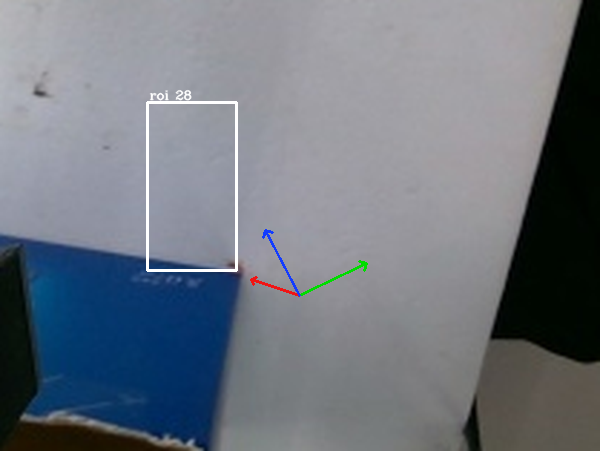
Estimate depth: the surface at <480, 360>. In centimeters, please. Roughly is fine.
about 35 cm
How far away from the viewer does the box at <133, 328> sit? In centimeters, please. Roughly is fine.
about 25 cm
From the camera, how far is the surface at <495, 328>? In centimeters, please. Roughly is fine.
about 46 cm
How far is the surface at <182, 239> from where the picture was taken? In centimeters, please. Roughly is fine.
about 33 cm
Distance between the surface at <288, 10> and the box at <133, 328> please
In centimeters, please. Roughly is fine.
about 17 cm
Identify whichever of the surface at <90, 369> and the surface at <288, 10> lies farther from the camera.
the surface at <288, 10>
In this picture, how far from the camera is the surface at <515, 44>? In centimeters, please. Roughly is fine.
about 31 cm
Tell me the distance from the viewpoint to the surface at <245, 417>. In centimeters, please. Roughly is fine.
about 36 cm
